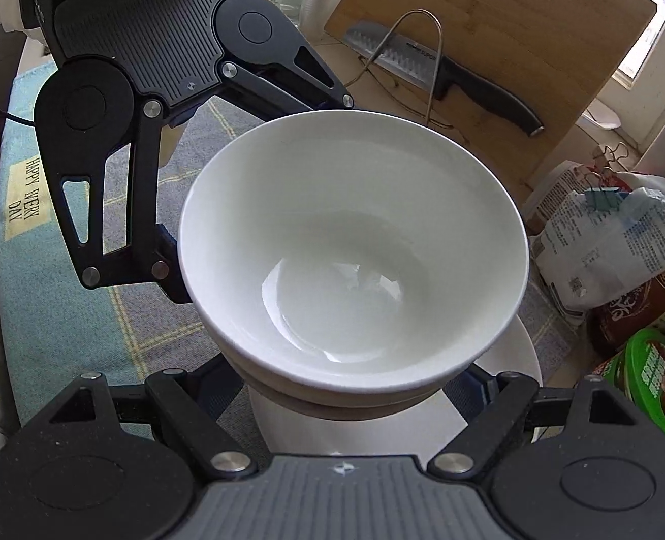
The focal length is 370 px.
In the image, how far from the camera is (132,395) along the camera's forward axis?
0.296ft

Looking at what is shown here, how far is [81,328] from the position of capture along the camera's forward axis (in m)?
0.222

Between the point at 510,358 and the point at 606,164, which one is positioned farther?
the point at 606,164

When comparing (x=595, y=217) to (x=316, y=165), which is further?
(x=595, y=217)

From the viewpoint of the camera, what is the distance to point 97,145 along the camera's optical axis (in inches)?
4.35

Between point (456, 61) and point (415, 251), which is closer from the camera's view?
point (415, 251)

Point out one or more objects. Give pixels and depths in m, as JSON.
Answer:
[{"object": "grey checked mat", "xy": [102, 323], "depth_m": 0.228}, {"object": "knife", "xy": [448, 69], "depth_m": 0.333}, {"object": "cutting board", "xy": [499, 33], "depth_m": 0.302}]

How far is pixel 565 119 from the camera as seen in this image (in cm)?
27.9

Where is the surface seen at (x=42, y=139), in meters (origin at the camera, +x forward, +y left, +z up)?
(0.098, 0.103, 0.045)

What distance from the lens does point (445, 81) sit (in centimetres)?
34.2

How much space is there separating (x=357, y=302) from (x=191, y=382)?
65mm

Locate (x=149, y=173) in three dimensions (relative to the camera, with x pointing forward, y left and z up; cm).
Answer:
(12.4, 6.7, 3.5)

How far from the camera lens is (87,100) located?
105mm

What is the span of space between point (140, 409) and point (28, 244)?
0.267m

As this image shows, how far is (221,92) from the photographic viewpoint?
14.2 cm

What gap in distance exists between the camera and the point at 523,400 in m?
0.078

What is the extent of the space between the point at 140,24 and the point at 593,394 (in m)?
0.194

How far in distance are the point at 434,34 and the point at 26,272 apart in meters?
0.456
